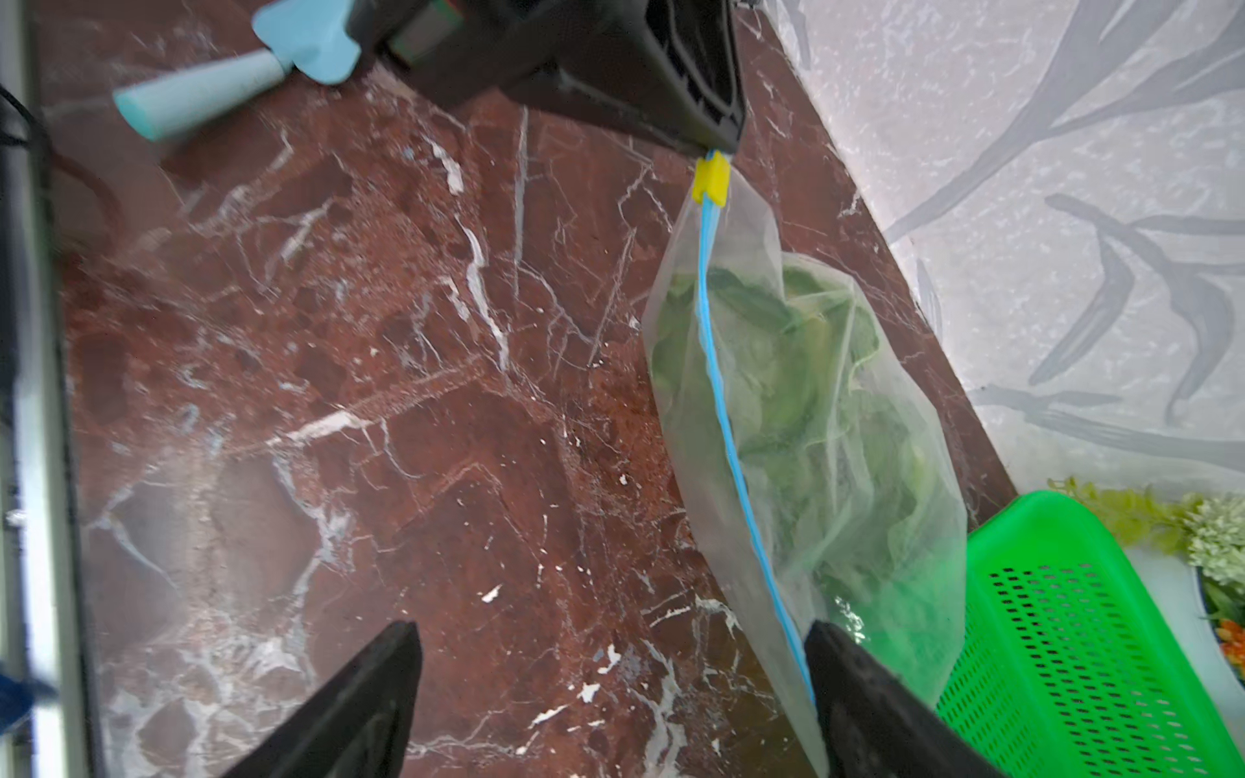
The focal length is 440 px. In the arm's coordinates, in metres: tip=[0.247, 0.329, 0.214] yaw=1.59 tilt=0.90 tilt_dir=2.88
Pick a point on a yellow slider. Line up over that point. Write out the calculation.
Yellow slider: at (710, 178)
Where the gripper would land: (502, 604)
Gap right in the image ≈ 0.027 m
Gap up in the image ≈ 0.121 m
Image right, in the arm's axes = (cos(yaw), sin(yaw)) = (cos(1.59), sin(1.59)) = (-0.019, 1.000)
Image up, in the arm's axes = (-sin(yaw), cos(yaw)) = (-1.000, -0.019)
Move = gap right * image right + gap up * image up = 0.027 * (-0.019, 1.000) + 0.121 * (-1.000, -0.019) = (-0.122, 0.025) m
New position = tip + move = (0.247, 0.329) + (-0.122, 0.025) = (0.125, 0.354) m
Length of the move = sqrt((-0.122)^2 + 0.025^2) = 0.125 m
Lined up already (within 0.02 m)? 0.125 >= 0.02, so no
